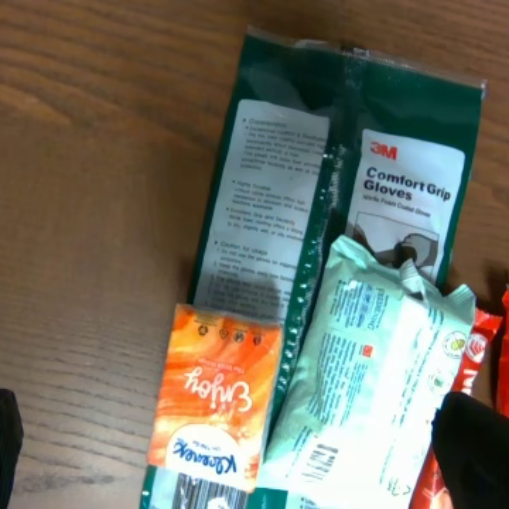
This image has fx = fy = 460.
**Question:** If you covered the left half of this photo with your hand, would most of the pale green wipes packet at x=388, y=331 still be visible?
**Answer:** yes

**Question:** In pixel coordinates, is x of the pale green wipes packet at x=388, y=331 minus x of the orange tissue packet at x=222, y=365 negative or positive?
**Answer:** positive

